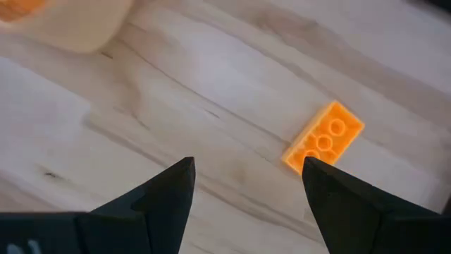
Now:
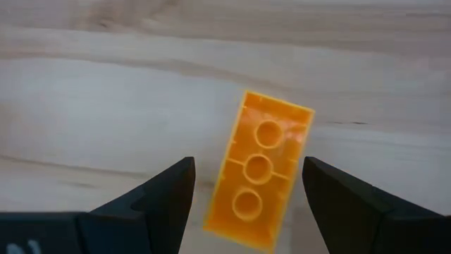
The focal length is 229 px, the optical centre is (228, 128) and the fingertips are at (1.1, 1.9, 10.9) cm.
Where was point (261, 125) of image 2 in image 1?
[334, 122]
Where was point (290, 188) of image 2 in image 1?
[335, 160]
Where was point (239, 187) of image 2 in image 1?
[310, 148]
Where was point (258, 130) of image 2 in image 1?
[331, 123]
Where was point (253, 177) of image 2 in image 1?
[319, 146]
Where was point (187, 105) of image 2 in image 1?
[289, 93]
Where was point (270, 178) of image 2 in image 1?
[327, 150]
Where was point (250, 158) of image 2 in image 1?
[322, 136]
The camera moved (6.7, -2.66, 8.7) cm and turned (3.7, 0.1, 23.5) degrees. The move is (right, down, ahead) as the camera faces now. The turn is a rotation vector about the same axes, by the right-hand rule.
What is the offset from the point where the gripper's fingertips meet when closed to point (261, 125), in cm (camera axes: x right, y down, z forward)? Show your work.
In image 1: (334, 122)
Lens distortion: small
Corrected for the turn = (334, 122) rotated by (-3.7, -0.1, -23.5) degrees = (325, 95)
Parallax in x = 325 - 261 = 64 px
Pixels from centre = 325 - 228 = 97 px
Depth = (focal length × move right - pixels from centre × move ahead) / parallax = (229 × 6.7 - 97 × 8.7) / 64 = (1534.3 - 843.9) / 64 = 690.4 / 64 = 10.8 cm
Right of the camera = (x - centre x) × depth / focal length = (261 - 228) × 10.8 / 229 = 1.6 cm
Down from the camera = (y - centre y) × depth / focal length = (125 - 128) × 10.8 / 229 = -0.1 cm
Offset = (right, down, depth) - fingertips = (1.6, -0.1, 10.8) - (1.1, 1.9, 10.9) = (0.5, -2.0, -0.1) cm
If I closed now, would that point be between the fingertips? no
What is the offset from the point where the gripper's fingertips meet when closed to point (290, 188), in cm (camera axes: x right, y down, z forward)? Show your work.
In image 1: (335, 160)
Lens distortion: small
Corrected for the turn = (335, 160) rotated by (-3.7, -0.1, -23.5) degrees = (342, 129)
Parallax in y = 129 - 188 = -59 px
Pixels from centre = 129 - 128 = 1 px
Depth = (focal length × move down - pixels from centre × move ahead) / parallax = (229 × (-2.66) - 1 × 8.7) / (-59) = (-609.14 - 8.7) / (-59) = -617.84 / (-59) = 10.5 cm
Right of the camera = (x - centre x) × depth / focal length = (290 - 228) × 10.5 / 229 = 2.8 cm
Down from the camera = (y - centre y) × depth / focal length = (188 - 128) × 10.5 / 229 = 2.8 cm
Offset = (right, down, depth) - fingertips = (2.8, 2.8, 10.5) - (1.1, 1.9, 10.9) = (1.7, 0.9, -0.4) cm
If I closed now, would that point be between the fingertips? yes
